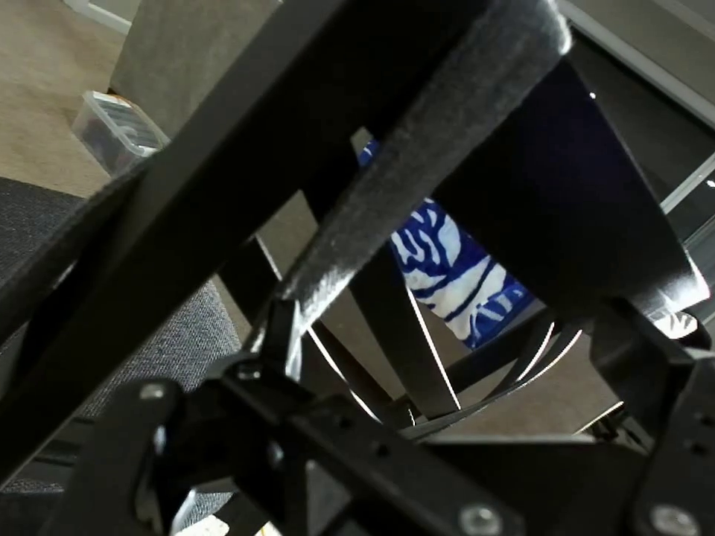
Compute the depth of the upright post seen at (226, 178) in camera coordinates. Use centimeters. around 13.2 cm
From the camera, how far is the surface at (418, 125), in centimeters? around 13.1 cm
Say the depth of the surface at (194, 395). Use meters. around 0.115 m
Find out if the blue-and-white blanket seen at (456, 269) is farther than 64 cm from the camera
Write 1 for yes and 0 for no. 1
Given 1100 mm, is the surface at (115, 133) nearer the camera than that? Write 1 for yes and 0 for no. 0
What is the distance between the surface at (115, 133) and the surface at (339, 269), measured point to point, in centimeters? around 172.4 cm
